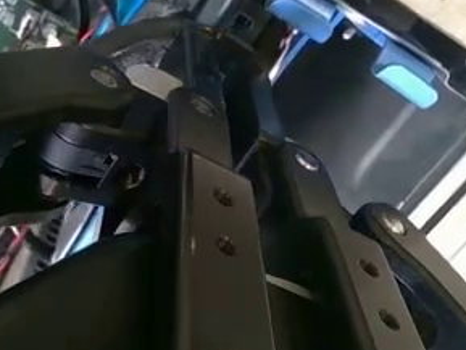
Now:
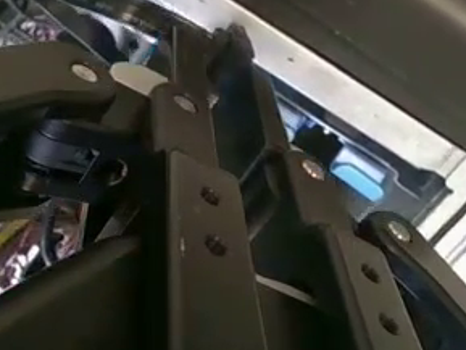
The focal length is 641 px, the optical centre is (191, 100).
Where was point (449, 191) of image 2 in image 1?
out of view
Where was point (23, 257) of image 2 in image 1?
out of view
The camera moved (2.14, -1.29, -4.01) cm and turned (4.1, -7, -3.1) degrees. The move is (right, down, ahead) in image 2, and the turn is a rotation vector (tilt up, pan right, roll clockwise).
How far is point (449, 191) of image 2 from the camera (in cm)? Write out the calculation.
In image 1: out of view, so can't triangulate
Estimated depth ≈ 17.5 cm
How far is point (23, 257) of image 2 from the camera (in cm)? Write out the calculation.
In image 1: out of view, so can't triangulate
Estimated depth ≈ 31.1 cm
